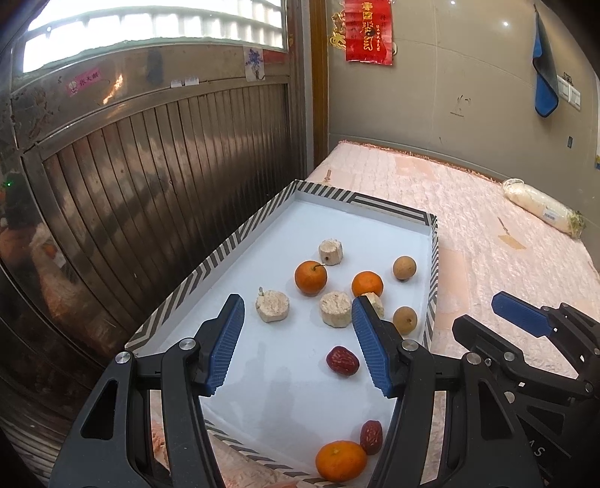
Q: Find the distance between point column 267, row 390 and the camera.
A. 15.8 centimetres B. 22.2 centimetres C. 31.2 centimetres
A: A
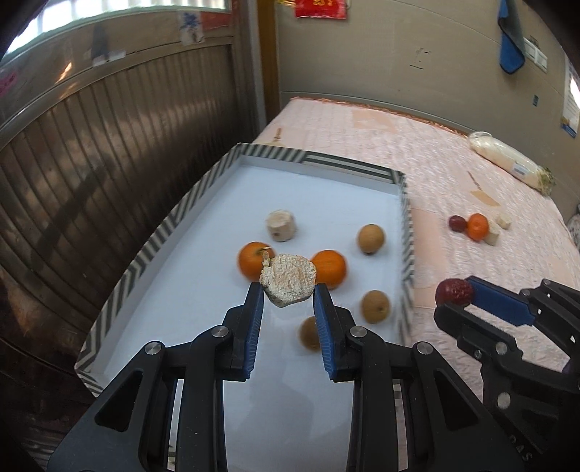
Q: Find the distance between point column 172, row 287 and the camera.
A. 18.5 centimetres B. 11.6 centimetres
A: A
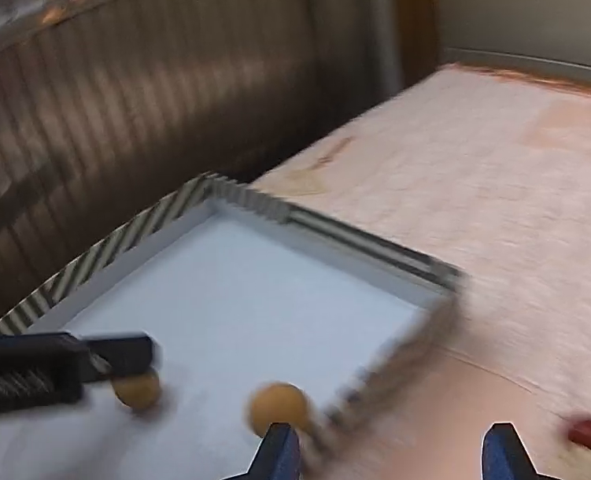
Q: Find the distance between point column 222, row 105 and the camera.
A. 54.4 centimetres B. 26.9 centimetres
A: A
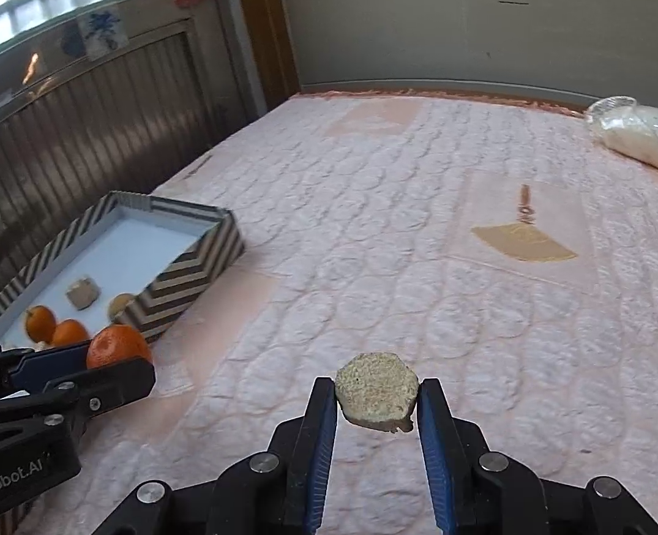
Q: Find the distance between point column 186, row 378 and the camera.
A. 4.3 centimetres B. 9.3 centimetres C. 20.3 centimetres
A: C
